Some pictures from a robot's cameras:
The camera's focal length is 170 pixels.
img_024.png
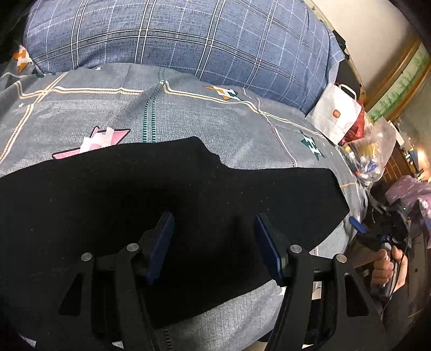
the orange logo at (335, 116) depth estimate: 19 inches
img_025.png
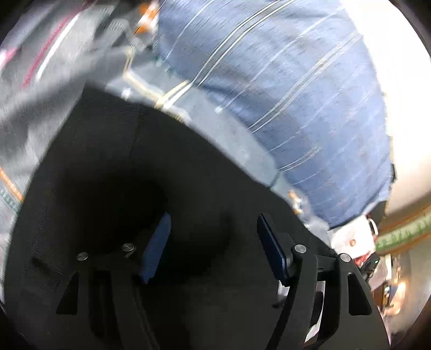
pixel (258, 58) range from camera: 9 inches
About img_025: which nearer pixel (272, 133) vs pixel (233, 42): pixel (233, 42)
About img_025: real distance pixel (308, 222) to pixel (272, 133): 10 inches
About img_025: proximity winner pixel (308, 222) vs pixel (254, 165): pixel (254, 165)
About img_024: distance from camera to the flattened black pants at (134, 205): 5 inches
